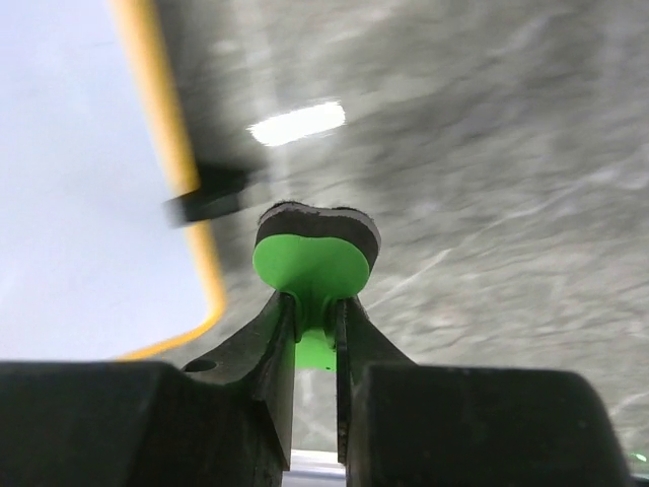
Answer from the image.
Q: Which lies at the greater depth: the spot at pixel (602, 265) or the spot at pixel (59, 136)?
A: The spot at pixel (602, 265).
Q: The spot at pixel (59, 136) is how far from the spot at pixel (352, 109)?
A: About 11 cm.
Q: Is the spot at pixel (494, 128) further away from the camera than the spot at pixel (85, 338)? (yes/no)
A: No.
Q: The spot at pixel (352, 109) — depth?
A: About 16 cm.
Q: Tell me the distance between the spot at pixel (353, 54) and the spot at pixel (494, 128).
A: About 6 cm.
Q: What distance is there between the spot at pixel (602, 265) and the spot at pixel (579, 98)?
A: About 9 cm.
